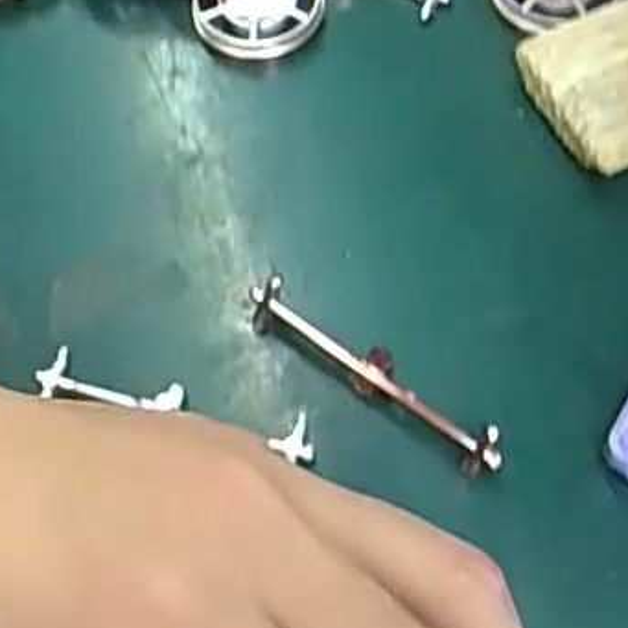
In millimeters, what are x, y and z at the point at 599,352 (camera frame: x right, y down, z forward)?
(72, 10, 273)

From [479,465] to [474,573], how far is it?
7.1 cm

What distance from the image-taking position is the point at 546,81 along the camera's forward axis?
0.295m

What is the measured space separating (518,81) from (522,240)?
0.051 meters

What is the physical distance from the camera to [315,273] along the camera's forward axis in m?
0.285

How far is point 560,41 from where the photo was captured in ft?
0.984

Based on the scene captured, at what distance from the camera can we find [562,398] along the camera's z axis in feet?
0.883

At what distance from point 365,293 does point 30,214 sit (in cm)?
9.9

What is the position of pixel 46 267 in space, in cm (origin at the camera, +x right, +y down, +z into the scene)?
(-7.4, -1.3, 29.1)

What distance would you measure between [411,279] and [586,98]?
70mm

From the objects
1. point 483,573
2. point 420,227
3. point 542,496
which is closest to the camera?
point 483,573

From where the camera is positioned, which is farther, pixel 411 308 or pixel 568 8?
pixel 568 8

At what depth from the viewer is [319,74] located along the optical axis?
0.317 meters

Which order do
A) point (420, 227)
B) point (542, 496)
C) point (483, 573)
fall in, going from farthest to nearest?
1. point (420, 227)
2. point (542, 496)
3. point (483, 573)

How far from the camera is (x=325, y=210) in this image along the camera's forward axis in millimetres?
295

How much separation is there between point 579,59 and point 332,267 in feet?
0.300

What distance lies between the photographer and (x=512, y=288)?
281 mm

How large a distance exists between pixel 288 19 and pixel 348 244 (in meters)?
0.073

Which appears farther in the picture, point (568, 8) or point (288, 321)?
point (568, 8)

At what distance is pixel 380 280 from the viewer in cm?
28.3

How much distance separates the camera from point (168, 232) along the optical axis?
0.292 m

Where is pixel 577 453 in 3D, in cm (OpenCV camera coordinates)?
(6.4, 3.4, 26.5)
